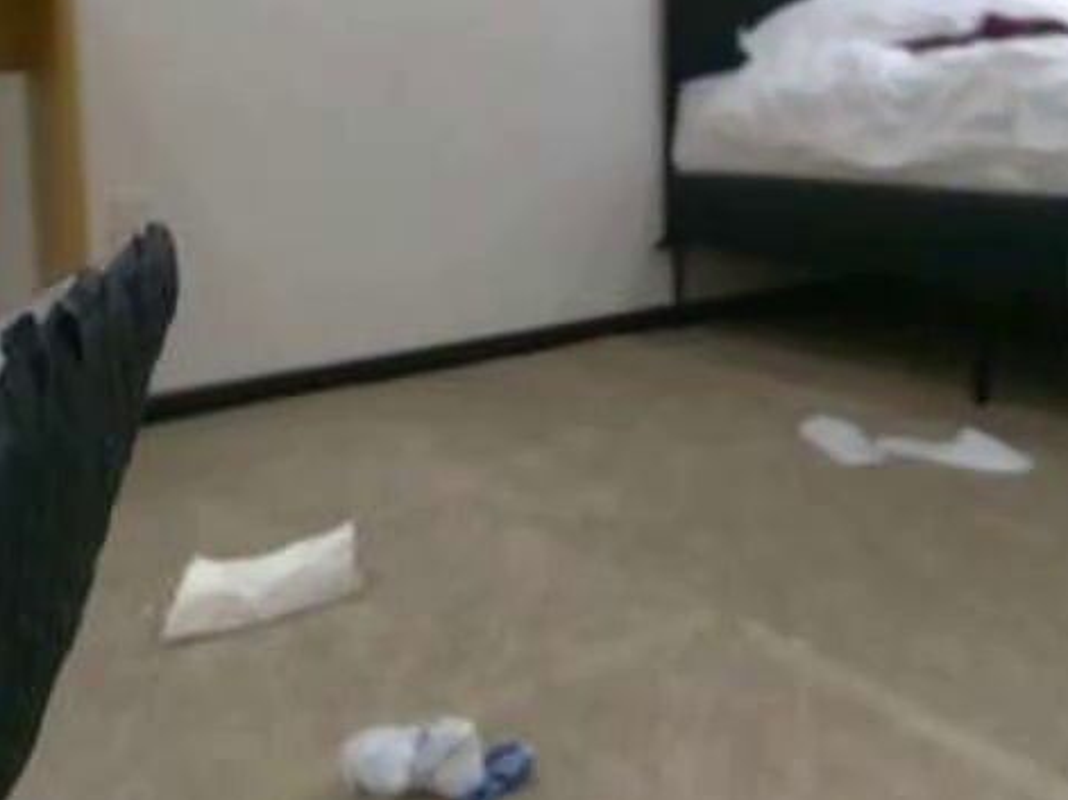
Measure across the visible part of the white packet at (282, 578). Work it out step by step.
Actual span ≈ 25.4 cm
Opposite edges: (166, 605), (358, 561)
Apparent span = √((358 − 166)² + (605 − 561)²) = 197 px
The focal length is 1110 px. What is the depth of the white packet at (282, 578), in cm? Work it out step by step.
Distance from the camera = focal length × actual span / apparent span = 1110 × 25.4 / 197 = 143.1 cm
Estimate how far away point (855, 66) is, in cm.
255.7
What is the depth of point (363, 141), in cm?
261.8
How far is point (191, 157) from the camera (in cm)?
240.9
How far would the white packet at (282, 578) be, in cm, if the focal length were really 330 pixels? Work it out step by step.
Distance from the camera = focal length × actual span / apparent span = 330 × 25.4 / 197 = 42.5 cm
